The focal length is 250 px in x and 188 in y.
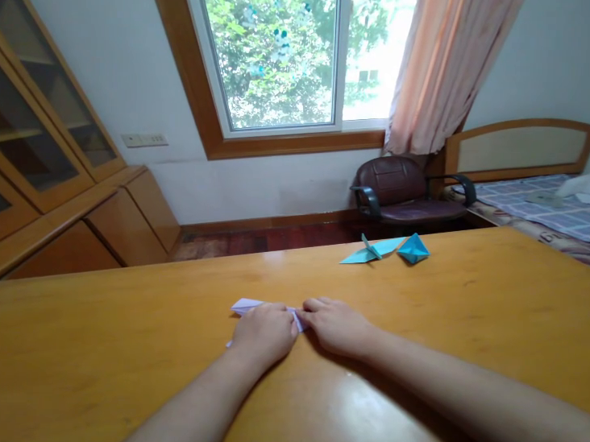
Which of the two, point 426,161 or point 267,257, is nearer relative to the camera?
point 267,257

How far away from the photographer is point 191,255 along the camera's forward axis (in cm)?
174.9

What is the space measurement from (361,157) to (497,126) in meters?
0.81

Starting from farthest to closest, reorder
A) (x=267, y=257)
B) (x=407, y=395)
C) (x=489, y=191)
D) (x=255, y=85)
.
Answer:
(x=255, y=85)
(x=489, y=191)
(x=267, y=257)
(x=407, y=395)

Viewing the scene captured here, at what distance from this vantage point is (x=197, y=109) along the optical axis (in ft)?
4.88

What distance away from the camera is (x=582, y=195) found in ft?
4.78

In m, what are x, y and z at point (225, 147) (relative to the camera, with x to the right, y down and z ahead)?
(-0.438, -0.611, 1.638)

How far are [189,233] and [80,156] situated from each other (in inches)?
38.01

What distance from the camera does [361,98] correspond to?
8519mm

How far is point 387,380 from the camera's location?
0.936ft

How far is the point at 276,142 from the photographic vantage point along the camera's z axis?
5.466 feet

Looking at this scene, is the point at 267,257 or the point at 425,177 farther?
the point at 425,177

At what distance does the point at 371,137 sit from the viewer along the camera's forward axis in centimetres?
167.2

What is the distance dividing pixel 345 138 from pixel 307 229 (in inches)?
34.07

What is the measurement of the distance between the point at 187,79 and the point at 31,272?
4.514 ft

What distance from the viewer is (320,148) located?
172.9cm

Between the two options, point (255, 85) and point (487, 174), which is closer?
point (487, 174)

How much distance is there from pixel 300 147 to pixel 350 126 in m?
0.35

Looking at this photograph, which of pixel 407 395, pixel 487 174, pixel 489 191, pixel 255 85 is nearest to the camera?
pixel 407 395

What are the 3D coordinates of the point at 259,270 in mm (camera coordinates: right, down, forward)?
(-83, 154, 571)

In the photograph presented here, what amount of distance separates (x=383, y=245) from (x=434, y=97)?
4.808 ft

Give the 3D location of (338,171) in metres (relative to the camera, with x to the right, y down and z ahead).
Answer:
(0.308, -0.469, 1.845)

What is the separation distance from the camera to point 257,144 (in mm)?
1671
